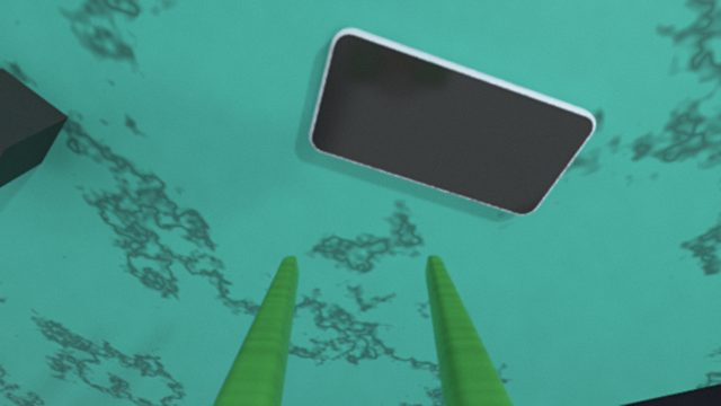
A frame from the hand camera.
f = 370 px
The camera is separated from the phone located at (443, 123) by 21 cm.
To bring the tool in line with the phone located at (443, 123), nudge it right.
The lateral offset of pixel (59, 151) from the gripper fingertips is 21 cm to the left.
